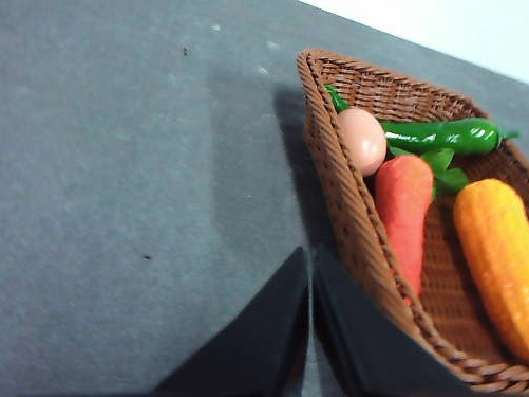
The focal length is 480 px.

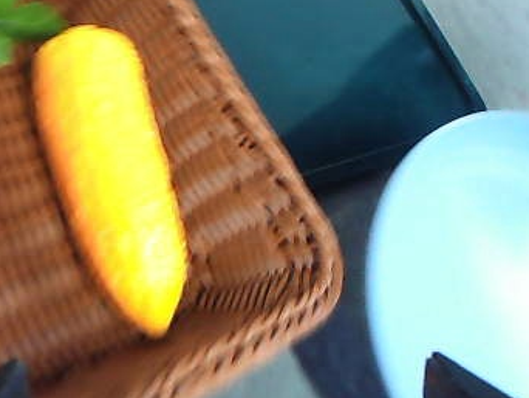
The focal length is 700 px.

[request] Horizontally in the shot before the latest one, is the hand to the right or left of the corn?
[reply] Left
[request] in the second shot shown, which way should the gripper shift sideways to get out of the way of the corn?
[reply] Right
